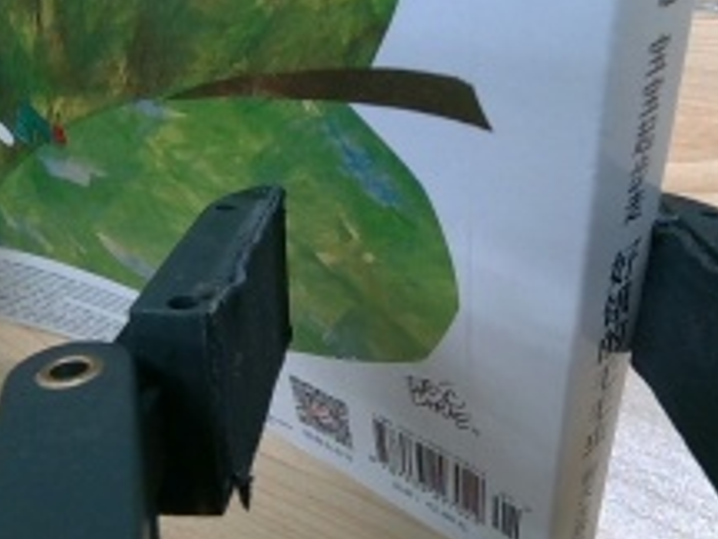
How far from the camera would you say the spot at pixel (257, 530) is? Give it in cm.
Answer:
About 15.8 cm.
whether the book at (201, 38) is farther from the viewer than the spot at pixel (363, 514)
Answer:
no
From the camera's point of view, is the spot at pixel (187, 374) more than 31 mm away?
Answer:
yes
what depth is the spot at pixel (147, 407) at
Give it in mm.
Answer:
Estimated at 70 mm.
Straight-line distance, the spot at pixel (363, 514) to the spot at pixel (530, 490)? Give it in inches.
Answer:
2.5 in or so.
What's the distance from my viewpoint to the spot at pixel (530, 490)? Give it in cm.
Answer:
Looks like 10.0 cm.
